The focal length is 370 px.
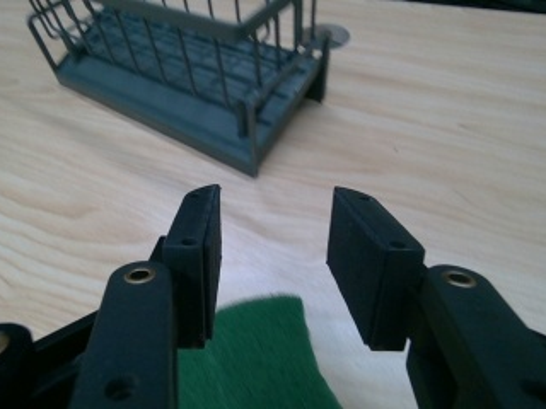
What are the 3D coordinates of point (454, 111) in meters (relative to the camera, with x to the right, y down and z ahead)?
(0.131, -0.067, 0.278)

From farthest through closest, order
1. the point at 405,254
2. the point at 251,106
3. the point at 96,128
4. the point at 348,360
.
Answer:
1. the point at 96,128
2. the point at 251,106
3. the point at 348,360
4. the point at 405,254

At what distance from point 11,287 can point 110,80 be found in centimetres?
17.8

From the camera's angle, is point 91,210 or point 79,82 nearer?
point 91,210

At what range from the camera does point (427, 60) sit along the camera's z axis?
31.9 cm

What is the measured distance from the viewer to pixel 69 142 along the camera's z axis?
0.924 ft

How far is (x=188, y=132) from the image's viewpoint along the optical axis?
0.852 ft

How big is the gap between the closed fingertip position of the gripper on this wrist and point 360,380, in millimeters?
103

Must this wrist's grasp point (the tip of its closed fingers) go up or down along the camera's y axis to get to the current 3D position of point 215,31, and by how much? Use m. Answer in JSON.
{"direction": "up", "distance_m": 0.090}

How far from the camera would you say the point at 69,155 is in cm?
27.2

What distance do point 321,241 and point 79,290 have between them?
5.60 inches

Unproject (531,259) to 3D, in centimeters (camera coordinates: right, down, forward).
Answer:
(13.6, 2.9, 20.5)

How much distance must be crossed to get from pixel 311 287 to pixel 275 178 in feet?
0.26

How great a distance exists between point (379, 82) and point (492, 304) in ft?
0.89

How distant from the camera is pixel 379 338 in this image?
8.1 cm

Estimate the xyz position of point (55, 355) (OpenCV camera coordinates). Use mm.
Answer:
(-38, 26, 61)

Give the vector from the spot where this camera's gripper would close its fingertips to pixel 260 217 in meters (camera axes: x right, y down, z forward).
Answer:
(-0.008, 0.001, 0.116)

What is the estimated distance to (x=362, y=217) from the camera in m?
0.09

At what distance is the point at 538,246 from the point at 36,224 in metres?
0.30

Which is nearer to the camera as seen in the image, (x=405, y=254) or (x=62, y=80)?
(x=405, y=254)

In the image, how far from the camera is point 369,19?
14.45 inches

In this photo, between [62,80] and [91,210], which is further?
[62,80]

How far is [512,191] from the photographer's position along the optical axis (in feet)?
0.76

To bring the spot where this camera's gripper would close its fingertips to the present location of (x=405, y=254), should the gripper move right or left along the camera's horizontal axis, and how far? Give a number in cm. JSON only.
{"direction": "right", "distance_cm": 2.5}

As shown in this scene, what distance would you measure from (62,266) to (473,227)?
0.792ft

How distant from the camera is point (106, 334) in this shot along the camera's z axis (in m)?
0.05

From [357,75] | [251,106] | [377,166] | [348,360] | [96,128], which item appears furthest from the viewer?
[357,75]
